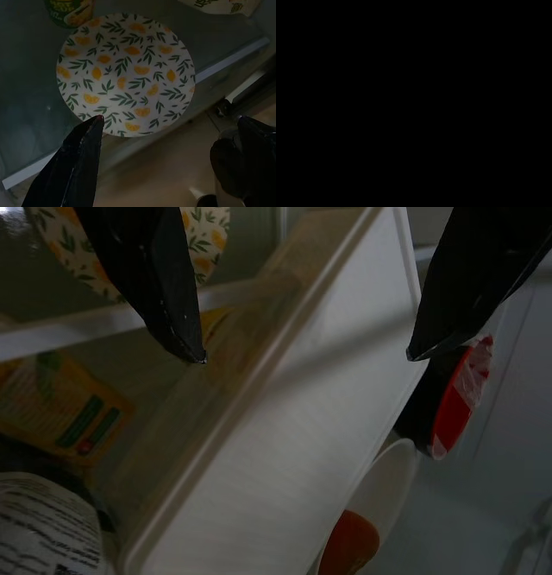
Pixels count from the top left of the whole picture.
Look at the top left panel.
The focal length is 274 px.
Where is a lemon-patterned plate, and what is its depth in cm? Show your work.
Pixel: (126, 73)
Edges: (65, 41), (186, 107)
Size in pixels = √((186 - 65)² + (107 - 41)²) = 138 px
True size ≈ 13.6 cm
Distance from the camera = focal length · true size / size in pixels = 274 · 13.6 / 138 = 27.0 cm
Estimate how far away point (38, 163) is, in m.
0.24
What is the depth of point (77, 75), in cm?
26.1
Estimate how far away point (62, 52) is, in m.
0.26
